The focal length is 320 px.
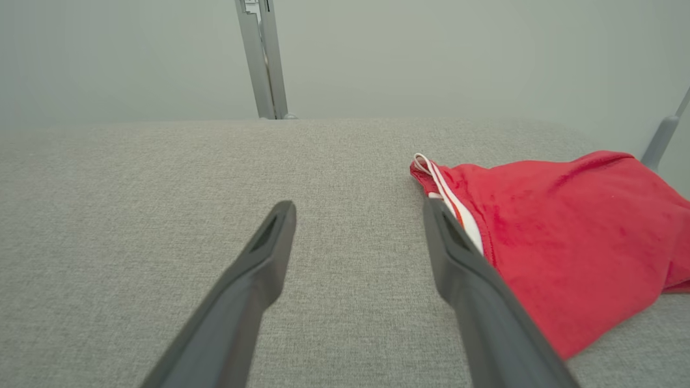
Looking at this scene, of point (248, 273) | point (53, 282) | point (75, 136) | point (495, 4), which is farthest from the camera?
point (495, 4)

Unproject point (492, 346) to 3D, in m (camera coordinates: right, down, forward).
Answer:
(0.030, 0.030, 0.064)

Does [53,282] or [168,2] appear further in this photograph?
[168,2]

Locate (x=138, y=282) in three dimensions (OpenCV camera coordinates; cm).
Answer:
(-14.0, 6.0, 21.8)

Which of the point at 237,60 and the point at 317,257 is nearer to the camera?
the point at 317,257

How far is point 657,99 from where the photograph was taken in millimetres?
719

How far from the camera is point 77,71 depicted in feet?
2.367

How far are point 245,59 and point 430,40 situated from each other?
0.406 metres

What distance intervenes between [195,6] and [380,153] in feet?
1.851

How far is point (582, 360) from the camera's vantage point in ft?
0.574

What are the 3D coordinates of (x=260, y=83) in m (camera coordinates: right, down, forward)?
(-0.195, -0.255, 0.733)

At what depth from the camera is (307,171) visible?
0.319m

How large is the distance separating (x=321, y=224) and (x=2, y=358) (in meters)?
0.211

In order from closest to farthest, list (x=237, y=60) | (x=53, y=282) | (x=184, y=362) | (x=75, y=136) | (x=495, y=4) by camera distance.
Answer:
1. (x=184, y=362)
2. (x=53, y=282)
3. (x=75, y=136)
4. (x=495, y=4)
5. (x=237, y=60)

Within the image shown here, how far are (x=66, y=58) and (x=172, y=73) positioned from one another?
0.244m

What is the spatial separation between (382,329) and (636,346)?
0.147m

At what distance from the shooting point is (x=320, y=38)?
0.678 metres

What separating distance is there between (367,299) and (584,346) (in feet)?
0.389

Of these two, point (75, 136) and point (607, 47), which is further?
point (607, 47)

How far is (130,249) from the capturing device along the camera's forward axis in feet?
0.788

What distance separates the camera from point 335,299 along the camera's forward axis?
206 millimetres

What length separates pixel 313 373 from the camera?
17.4 centimetres

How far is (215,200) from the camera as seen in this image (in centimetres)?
28.5
